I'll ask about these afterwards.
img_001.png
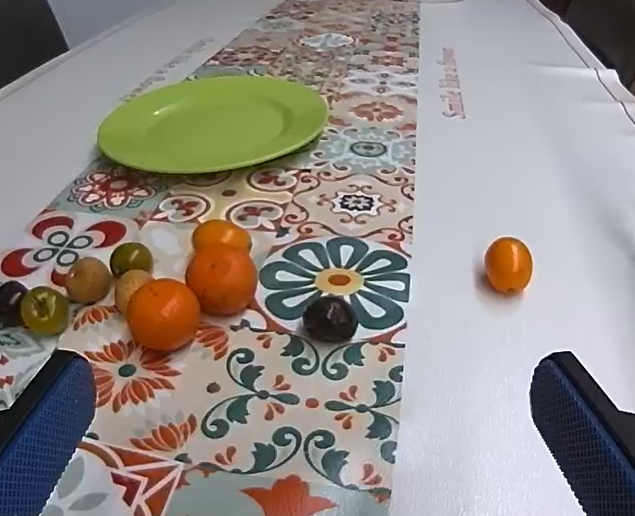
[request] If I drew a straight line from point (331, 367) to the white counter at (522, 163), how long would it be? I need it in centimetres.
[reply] About 27.6 cm.
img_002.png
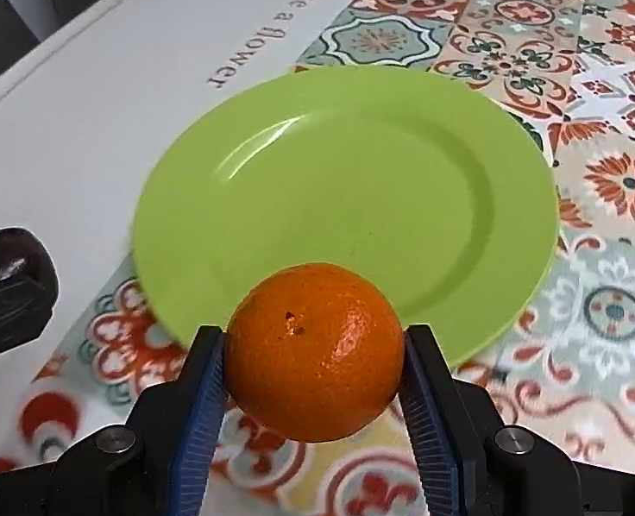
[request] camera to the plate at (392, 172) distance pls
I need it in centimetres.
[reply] About 28.7 cm.
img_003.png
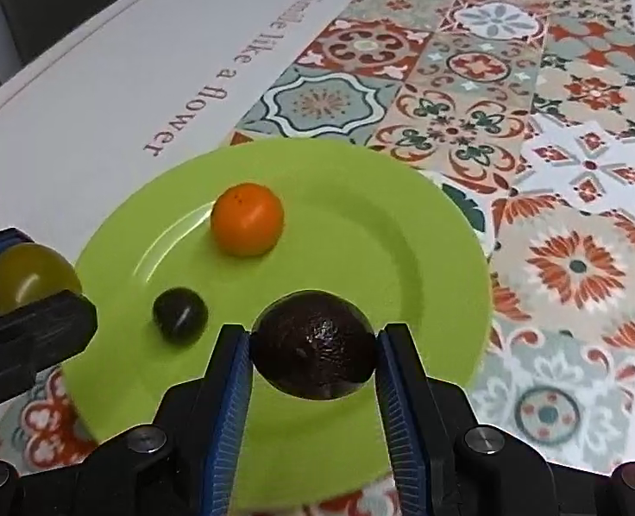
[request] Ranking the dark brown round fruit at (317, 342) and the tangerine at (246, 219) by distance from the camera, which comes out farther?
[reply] The tangerine.
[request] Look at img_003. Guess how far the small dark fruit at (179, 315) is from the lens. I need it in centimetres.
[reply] About 24.5 cm.
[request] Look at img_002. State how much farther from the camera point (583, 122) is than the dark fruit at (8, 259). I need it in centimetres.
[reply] About 17.3 cm.
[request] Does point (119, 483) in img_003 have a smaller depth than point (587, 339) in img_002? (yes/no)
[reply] Yes.
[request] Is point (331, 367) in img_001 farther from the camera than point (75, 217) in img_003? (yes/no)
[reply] No.
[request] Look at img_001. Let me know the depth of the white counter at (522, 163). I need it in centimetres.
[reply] About 43.7 cm.
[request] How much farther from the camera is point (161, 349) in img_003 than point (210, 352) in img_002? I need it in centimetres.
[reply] 15.0 cm.
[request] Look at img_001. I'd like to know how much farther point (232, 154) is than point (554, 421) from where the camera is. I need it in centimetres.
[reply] About 34.4 cm.
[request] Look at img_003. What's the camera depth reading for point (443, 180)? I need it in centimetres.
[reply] About 31.8 cm.
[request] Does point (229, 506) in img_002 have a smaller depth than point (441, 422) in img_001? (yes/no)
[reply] Yes.
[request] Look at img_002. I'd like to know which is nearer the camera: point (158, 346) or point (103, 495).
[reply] Point (103, 495).
